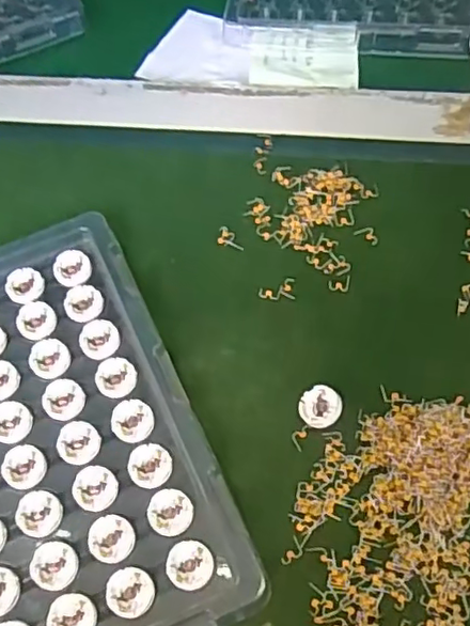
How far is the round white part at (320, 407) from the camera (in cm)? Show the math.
Opposite edges: (320, 384), (320, 431)
Real size ≈ 2.6 cm
Size in the image = 431 - 384 = 47 px
Focal length ≈ 640 px
Distance = focal length * real size / size in the image = 640 * 2.6 / 47 = 35.4 cm
